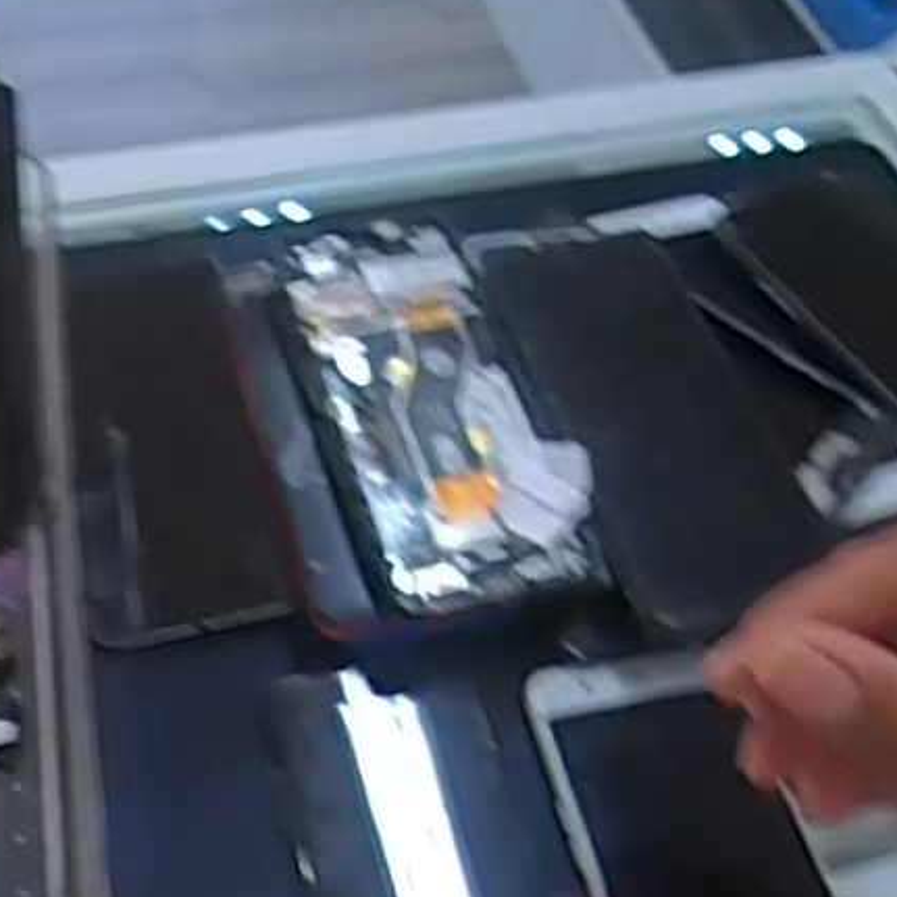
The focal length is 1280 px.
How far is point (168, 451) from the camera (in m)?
0.46
